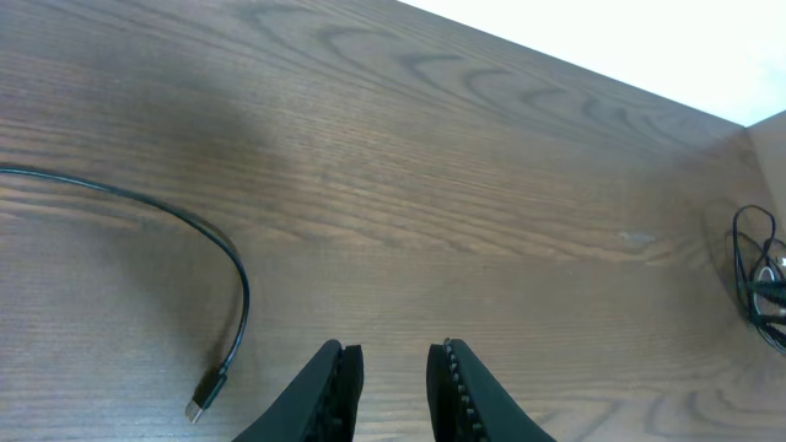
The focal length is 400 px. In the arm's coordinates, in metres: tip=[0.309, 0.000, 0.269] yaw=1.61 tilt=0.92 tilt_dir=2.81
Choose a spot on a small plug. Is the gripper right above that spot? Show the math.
Small plug: pixel (214, 379)
Spot straight below the gripper: (248, 374)
Offset right in the image ≈ -0.026 m
Offset up in the image ≈ -0.005 m
Image right, in the arm's axes = (cos(yaw), sin(yaw)) = (cos(1.61), sin(1.61)) = (-0.039, 0.999)
Image up, in the arm's axes = (-sin(yaw), cos(yaw)) = (-0.999, -0.039)
Move = offset right × image right + offset up × image up = -0.026 × (-0.039, 0.999) + (-0.005) × (-0.999, -0.039) = (0.006, -0.026) m
Goal = tip + move = (0.309, 0.000) + (0.006, -0.026) = (0.315, -0.026) m
Distance to move = √(0.006² + (-0.026)²) = 0.027 m
Lined up (within 0.02 m)? 0.027 ≥ 0.02, so no
